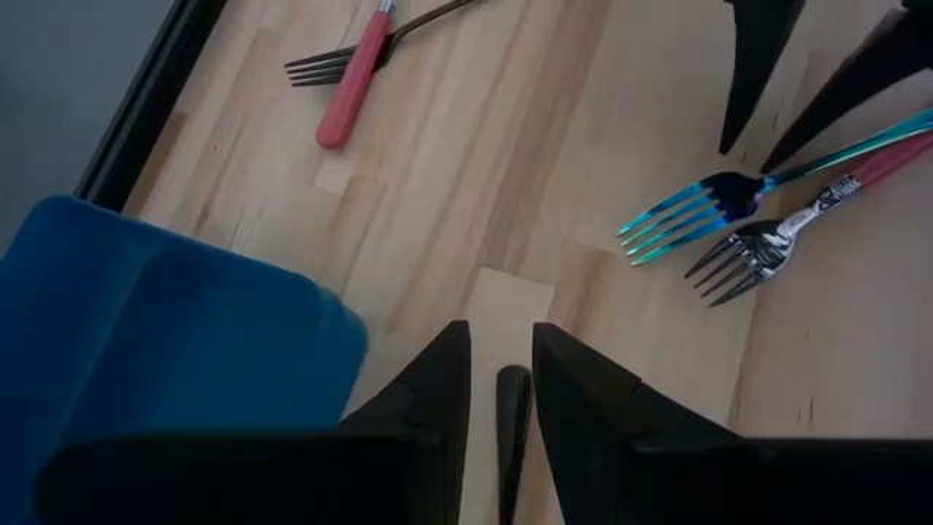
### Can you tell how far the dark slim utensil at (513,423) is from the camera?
231 mm

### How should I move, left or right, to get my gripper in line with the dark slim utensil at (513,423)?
Right

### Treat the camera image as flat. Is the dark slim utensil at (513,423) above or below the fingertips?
Below

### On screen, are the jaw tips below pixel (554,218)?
Yes

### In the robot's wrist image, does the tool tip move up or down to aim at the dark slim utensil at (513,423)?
Down

